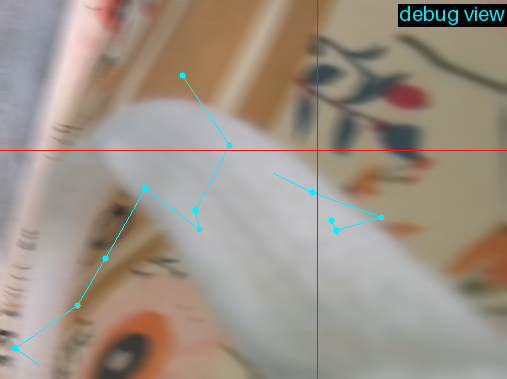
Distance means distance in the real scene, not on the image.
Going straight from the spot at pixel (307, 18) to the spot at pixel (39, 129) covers 34.9 centimetres.
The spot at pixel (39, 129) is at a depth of 42.2 centimetres.
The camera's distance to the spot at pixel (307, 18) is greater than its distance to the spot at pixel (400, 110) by 2.6 centimetres.
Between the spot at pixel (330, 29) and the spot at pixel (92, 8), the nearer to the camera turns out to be the spot at pixel (330, 29).
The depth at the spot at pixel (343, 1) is 12.3 centimetres.
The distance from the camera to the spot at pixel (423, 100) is 10.0 centimetres.
